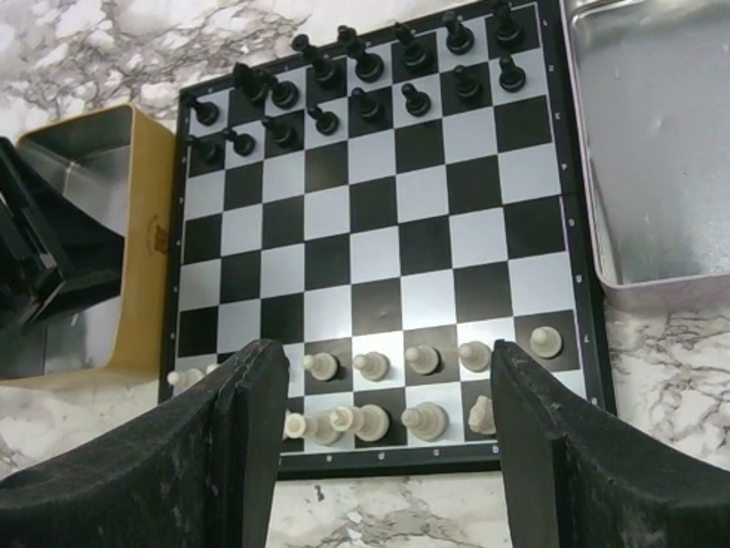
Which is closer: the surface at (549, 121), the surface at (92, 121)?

The surface at (549, 121).

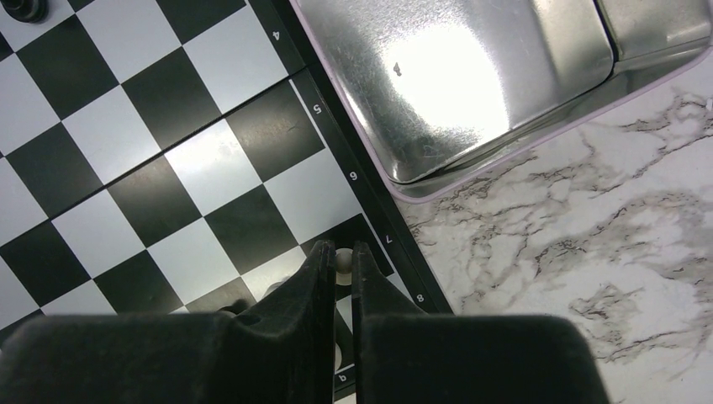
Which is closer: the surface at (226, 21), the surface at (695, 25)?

The surface at (695, 25).

